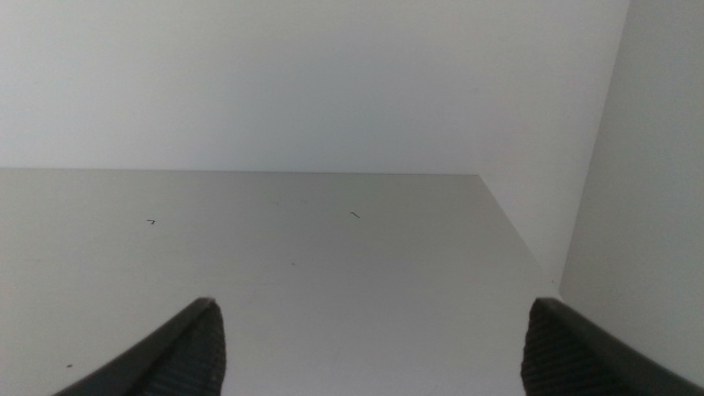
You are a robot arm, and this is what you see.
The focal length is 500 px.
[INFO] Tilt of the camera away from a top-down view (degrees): 65
